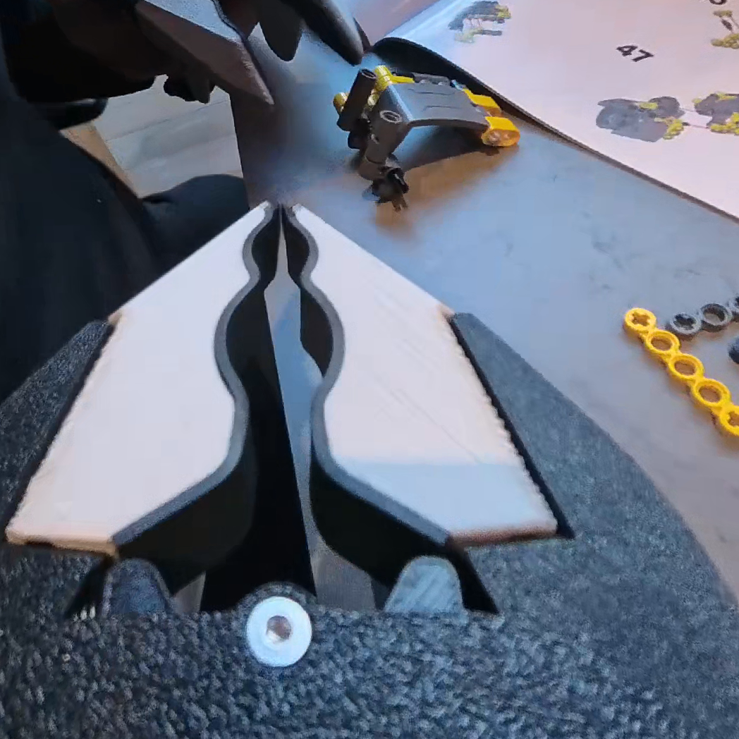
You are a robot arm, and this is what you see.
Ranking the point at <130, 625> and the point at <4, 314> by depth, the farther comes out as the point at <4, 314>.
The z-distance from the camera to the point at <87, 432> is 2.9 in.
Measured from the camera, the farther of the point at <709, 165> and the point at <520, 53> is the point at <520, 53>.
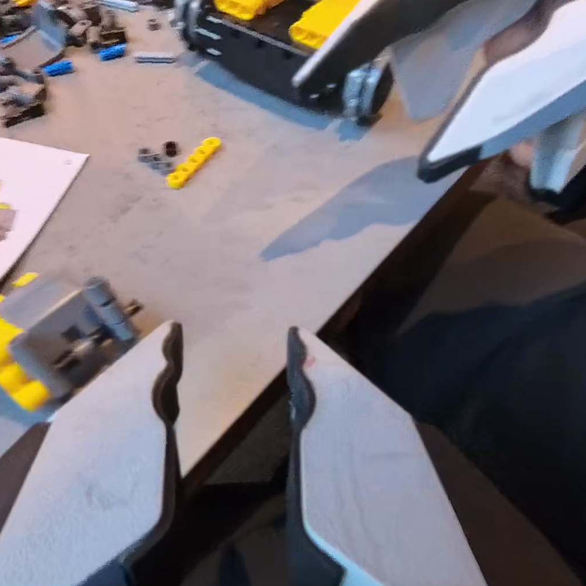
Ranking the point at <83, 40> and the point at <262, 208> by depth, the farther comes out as the point at <83, 40>.
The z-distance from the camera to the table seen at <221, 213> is 9.0 in.
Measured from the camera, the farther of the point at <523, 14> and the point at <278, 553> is the point at <523, 14>.
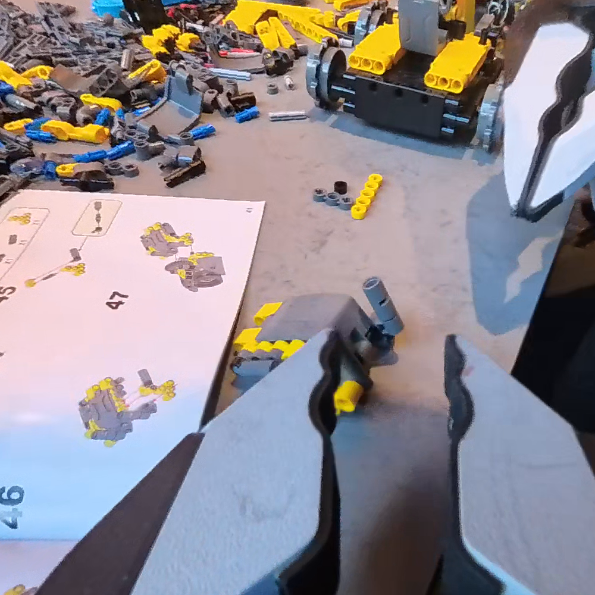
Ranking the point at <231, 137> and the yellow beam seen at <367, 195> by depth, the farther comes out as the point at <231, 137>.
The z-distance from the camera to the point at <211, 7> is 18.9 in.
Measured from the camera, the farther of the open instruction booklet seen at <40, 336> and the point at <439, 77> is the point at <439, 77>.
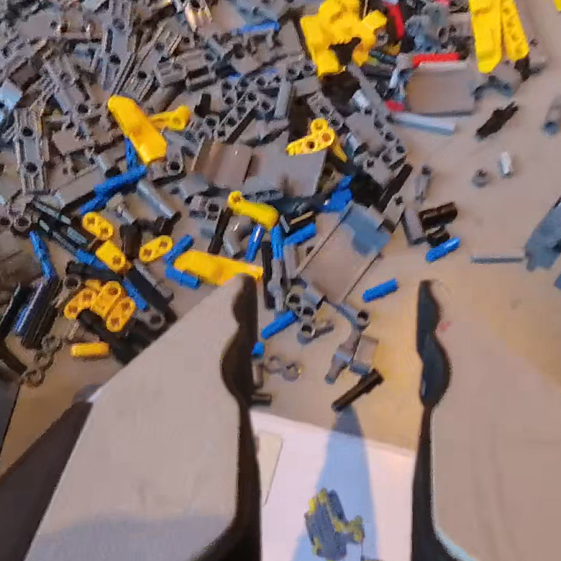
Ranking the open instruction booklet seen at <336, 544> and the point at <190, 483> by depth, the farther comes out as the open instruction booklet seen at <336, 544>.
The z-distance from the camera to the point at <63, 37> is 11.8 in.
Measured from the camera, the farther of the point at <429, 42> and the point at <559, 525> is the point at <429, 42>.
